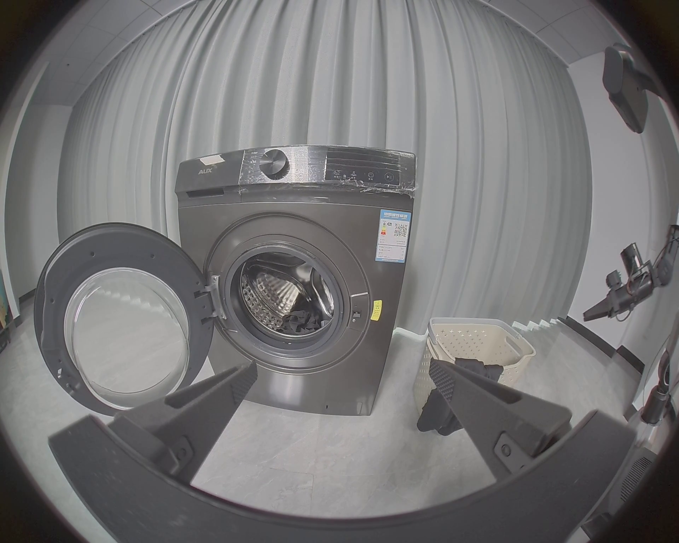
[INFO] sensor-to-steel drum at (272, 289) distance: 74.3 cm
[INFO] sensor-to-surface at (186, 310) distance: 36.7 cm
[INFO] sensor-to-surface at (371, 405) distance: 55.3 cm
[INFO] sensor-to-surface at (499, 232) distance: 88.3 cm
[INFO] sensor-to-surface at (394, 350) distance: 96.7 cm
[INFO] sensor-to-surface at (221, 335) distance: 48.8 cm
